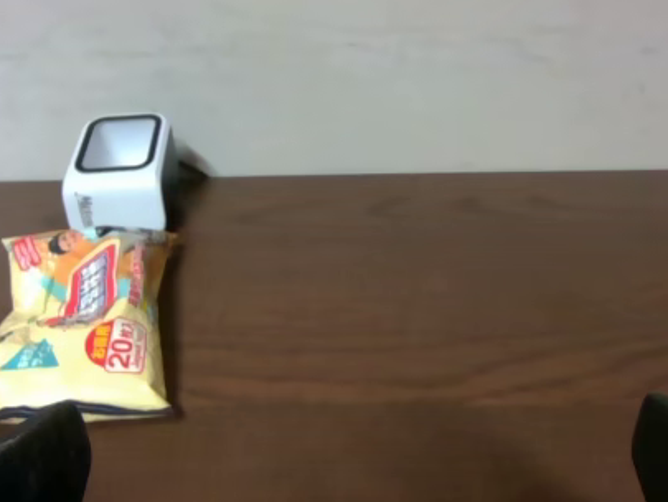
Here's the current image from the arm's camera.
Q1. I need to line up with the snack bag located at (x=70, y=349). How far sideways? Use inches.
A1. left 6.3 inches

Q2. Along the approach direction, how far is the snack bag located at (x=70, y=349) past the fingertips? Use inches.
A2. 7.0 inches

